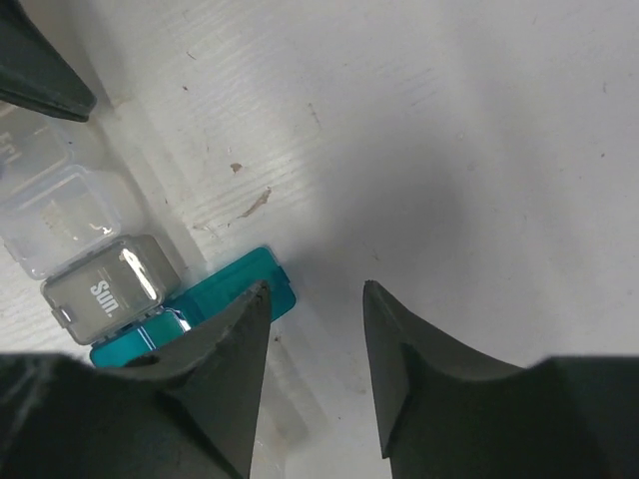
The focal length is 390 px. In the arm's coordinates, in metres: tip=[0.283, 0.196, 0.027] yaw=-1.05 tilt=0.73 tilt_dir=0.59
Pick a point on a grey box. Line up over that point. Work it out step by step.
Grey box: pixel (116, 284)
Where the gripper would land: (318, 282)
Error right in the image ~ -0.071 m
Error up in the image ~ 0.004 m
Image right, in the arm's axes = (cos(yaw), sin(yaw)) = (cos(-1.05), sin(-1.05)) = (0.498, -0.867)
Image up, in the arm's axes = (-sin(yaw), cos(yaw)) = (0.867, 0.498)
Move = error right * image right + error up * image up = -0.071 * (0.498, -0.867) + 0.004 * (0.867, 0.498) = (-0.032, 0.064) m
Goal = tip + move = (0.283, 0.196) + (-0.032, 0.064) = (0.251, 0.260) m
Distance to move = sqrt((-0.032)**2 + 0.064**2) = 0.072 m
Lined up before moving (within 0.02 m)? 0.072 >= 0.02, so no
